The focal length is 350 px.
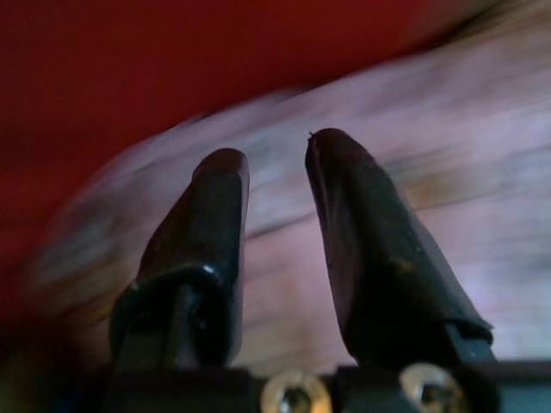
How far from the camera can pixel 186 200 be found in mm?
71

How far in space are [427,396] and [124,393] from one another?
0.159 ft

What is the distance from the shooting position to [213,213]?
6.8 centimetres

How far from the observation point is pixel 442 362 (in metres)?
0.067

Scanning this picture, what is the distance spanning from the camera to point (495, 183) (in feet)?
1.162

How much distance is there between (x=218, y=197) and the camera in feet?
0.230

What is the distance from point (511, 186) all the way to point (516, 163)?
0.091 ft

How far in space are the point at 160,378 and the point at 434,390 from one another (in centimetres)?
4.5

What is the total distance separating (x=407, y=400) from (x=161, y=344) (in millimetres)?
46

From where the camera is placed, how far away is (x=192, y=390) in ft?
0.176

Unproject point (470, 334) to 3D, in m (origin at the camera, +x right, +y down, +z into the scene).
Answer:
(0.040, 0.026, 0.069)

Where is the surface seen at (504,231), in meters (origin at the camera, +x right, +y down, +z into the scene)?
(0.236, 0.027, 0.345)

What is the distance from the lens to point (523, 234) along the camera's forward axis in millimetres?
343

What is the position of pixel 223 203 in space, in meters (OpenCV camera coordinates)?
(-0.010, 0.000, 0.069)

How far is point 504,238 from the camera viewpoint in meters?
0.345

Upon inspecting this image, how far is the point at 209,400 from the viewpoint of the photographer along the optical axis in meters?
0.052

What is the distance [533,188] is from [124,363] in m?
0.414
